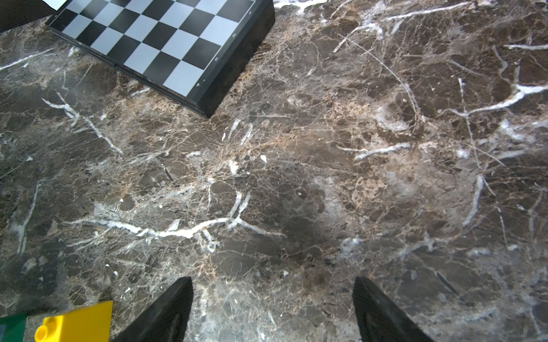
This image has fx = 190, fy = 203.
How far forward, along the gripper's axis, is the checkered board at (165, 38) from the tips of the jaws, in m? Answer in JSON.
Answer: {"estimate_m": 0.193}
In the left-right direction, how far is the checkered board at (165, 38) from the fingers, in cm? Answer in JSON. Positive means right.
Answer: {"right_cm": -12.0}
